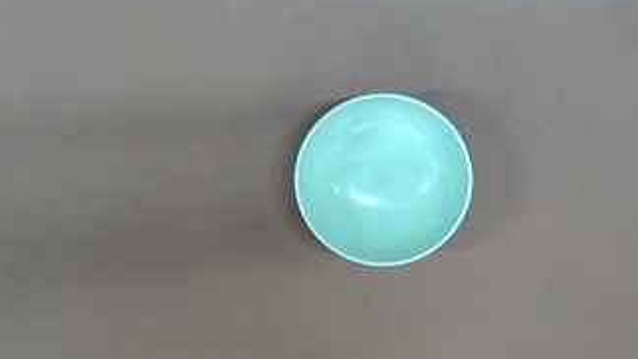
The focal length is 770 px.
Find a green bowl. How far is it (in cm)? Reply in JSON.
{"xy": [383, 175], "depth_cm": 60.8}
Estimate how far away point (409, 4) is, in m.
0.600
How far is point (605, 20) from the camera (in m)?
0.595
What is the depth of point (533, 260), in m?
0.631
